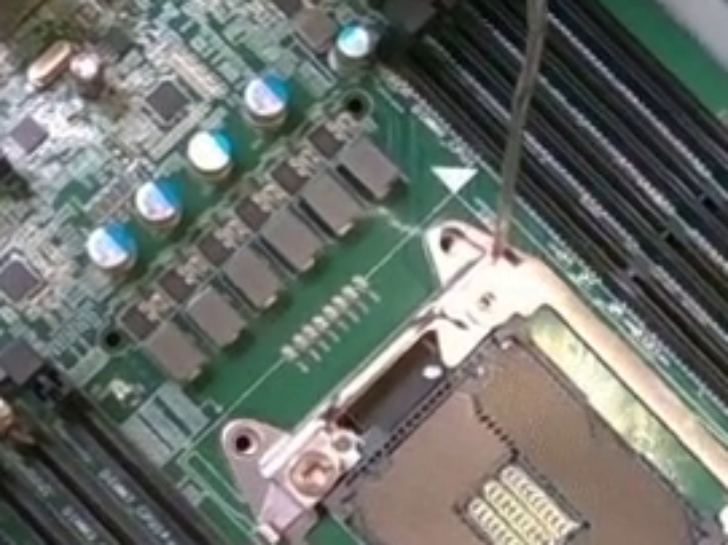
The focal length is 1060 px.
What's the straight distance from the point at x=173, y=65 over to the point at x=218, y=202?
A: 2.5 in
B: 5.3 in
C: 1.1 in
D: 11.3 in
C
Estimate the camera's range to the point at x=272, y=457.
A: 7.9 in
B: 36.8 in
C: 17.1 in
A
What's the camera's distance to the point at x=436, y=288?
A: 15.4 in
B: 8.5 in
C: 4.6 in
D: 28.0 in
B
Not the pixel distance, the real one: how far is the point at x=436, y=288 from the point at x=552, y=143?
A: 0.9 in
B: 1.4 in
B
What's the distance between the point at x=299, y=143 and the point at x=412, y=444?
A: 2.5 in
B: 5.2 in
A
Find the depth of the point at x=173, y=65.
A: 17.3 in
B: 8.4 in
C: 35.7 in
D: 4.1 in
B
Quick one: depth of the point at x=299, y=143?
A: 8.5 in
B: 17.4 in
A
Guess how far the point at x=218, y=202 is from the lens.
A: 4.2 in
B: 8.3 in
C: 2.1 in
B
